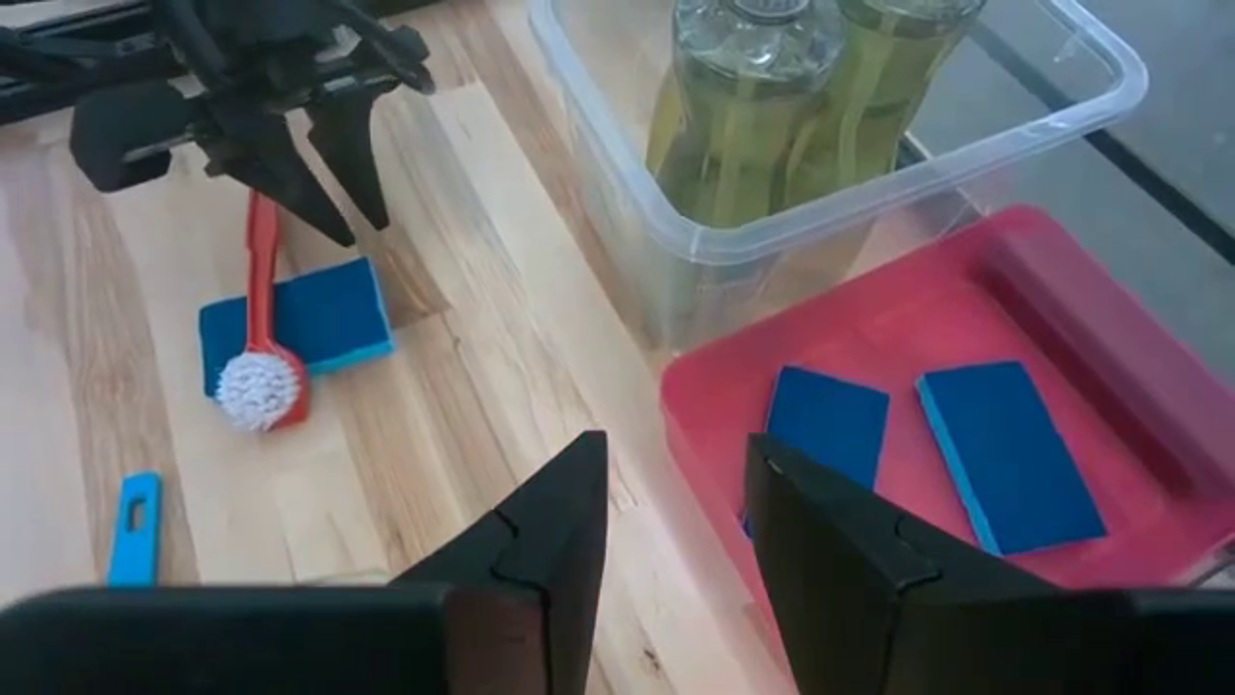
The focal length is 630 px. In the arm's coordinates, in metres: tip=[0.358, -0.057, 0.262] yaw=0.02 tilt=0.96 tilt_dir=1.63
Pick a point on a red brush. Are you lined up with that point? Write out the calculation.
Red brush: at (261, 298)
Where the gripper would land, going straight down: (675, 665)
Gap right in the picture ≈ -0.245 m
Gap up in the picture ≈ 0.196 m
Picture right, in the arm's axes = (cos(yaw), sin(yaw)) = (cos(0.02), sin(0.02)) = (1.000, 0.020)
Picture up, in the arm's axes = (-sin(yaw), cos(yaw)) = (-0.020, 1.000)
Move = gap right · picture right + gap up · picture up = -0.245 · (1.000, 0.020) + 0.196 · (-0.020, 1.000) = (-0.249, 0.191) m
Goal = tip + move = (0.358, -0.057) + (-0.249, 0.191) = (0.109, 0.134) m
Length of the move = √((-0.249)² + 0.191²) = 0.314 m
Lined up (within 0.02 m)? 0.314 ≥ 0.02, so no
